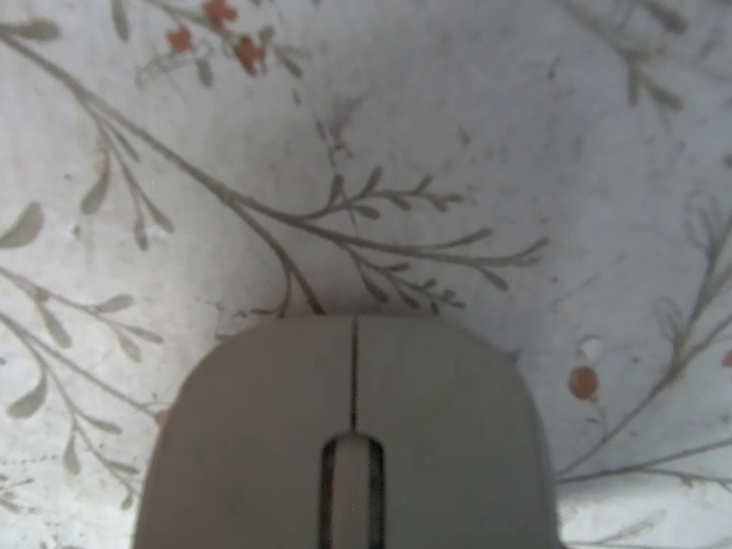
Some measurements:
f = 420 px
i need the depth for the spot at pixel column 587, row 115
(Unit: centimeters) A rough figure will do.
approx. 6 centimeters
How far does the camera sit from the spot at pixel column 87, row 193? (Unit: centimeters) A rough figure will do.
approx. 7 centimeters
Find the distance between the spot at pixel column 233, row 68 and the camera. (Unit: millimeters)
approx. 61 millimeters
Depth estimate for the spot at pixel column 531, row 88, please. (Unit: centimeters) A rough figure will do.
approx. 6 centimeters
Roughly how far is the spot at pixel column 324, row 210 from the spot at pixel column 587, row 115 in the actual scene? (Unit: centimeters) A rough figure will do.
approx. 4 centimeters
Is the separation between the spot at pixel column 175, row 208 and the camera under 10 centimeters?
yes
